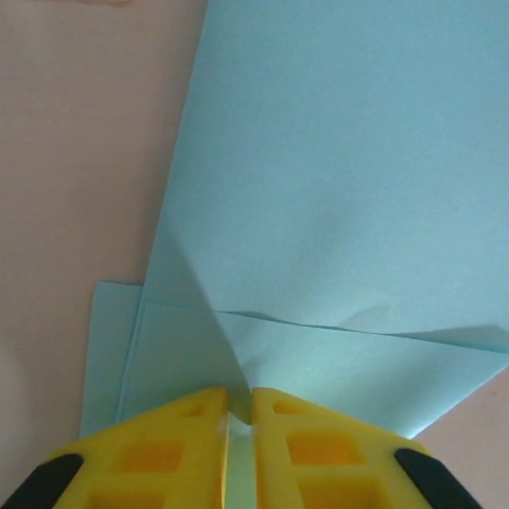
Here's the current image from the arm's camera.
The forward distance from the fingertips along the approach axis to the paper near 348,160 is 0.023 m.
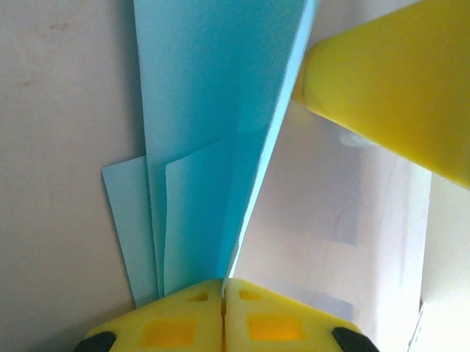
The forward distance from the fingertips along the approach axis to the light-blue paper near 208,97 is 0.008 m.
